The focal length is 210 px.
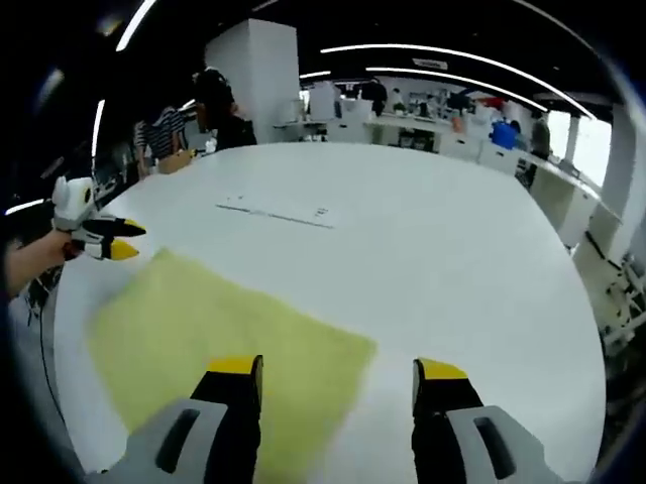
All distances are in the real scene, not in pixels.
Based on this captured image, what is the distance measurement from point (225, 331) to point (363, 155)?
2.074 feet

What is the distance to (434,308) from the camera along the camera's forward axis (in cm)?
18.8

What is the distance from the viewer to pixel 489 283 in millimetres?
203

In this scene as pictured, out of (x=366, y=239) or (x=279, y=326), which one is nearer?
(x=279, y=326)

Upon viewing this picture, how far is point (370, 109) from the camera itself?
73.94 inches

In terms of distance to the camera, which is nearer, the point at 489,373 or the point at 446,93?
the point at 489,373

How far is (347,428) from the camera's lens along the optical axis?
0.114 m

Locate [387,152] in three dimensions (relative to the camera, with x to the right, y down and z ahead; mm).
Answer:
(184, -362, 657)

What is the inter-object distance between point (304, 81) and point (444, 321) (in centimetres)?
577.5

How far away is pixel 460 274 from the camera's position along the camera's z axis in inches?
8.58

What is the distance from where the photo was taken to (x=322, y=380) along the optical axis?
0.462 ft

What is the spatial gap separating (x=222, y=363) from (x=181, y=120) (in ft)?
6.915

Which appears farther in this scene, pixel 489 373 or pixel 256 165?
pixel 256 165

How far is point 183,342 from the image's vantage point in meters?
0.160

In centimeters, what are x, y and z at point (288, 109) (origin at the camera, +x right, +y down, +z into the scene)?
(-56.1, -184.5, 214.3)

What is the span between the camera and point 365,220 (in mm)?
318

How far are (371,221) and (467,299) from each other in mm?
180
